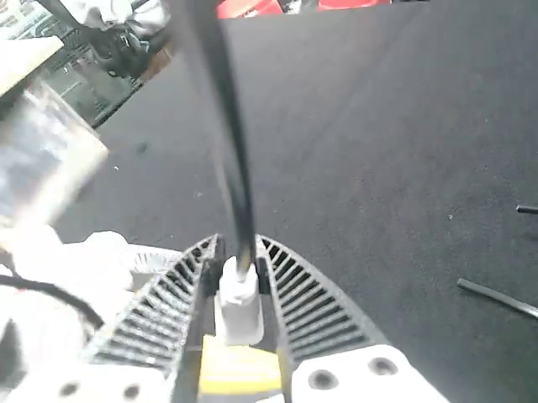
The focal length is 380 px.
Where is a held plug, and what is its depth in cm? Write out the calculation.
Location: (239, 306)
Endpoints: (214, 301), (260, 299)
Span in pixels = sqrt((260 - 214)^2 + (301 - 299)^2) = 46 px
Actual span ≈ 1.4 cm
Depth = focal length * actual span / span in pixels = 380 * 1.4 / 46 = 11.6 cm
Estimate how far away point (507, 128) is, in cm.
27.0
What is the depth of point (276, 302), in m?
0.098
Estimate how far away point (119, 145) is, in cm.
55.9
